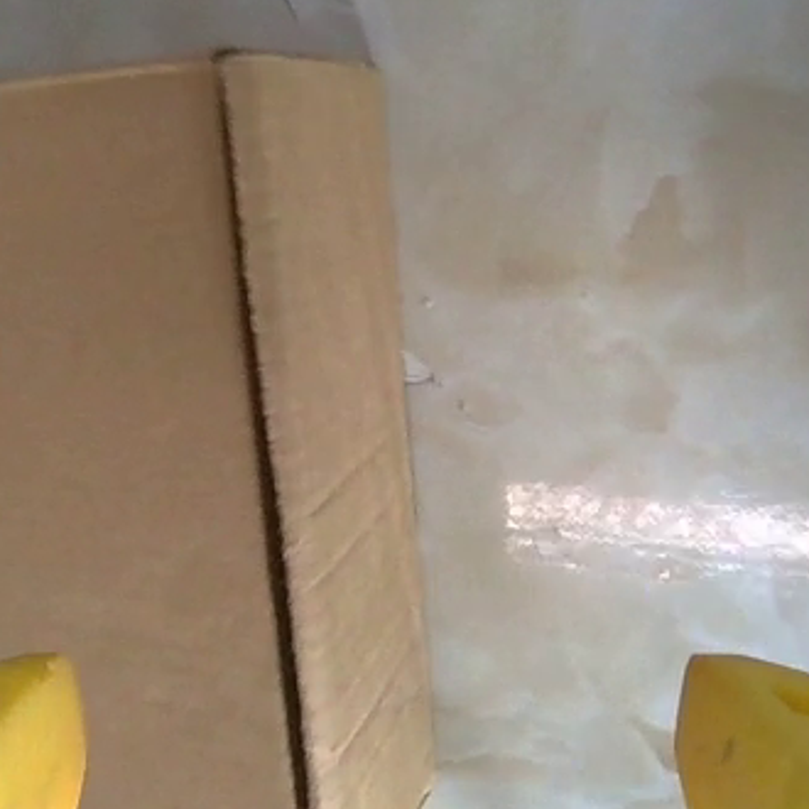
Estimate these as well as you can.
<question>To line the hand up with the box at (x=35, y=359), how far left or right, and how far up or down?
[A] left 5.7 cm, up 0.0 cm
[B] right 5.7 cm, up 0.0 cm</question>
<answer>A</answer>
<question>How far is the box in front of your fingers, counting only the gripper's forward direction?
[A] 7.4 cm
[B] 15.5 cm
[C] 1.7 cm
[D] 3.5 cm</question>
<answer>A</answer>
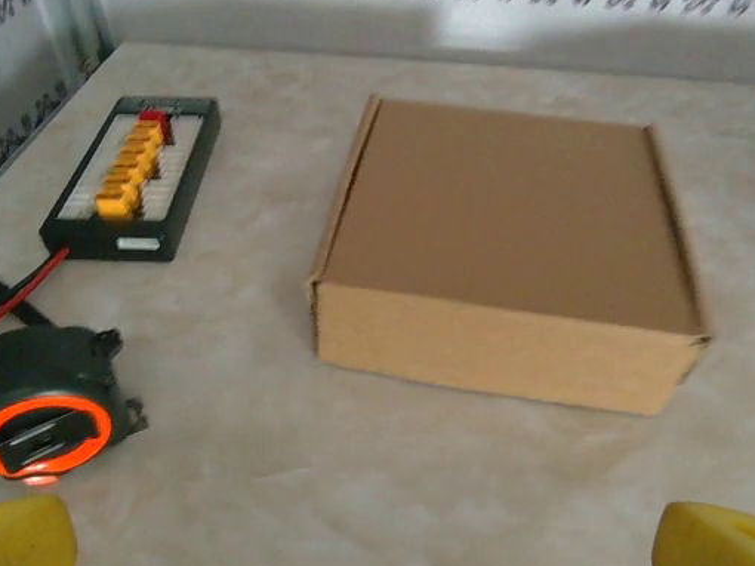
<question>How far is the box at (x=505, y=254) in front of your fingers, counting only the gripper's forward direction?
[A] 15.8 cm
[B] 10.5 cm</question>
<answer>A</answer>
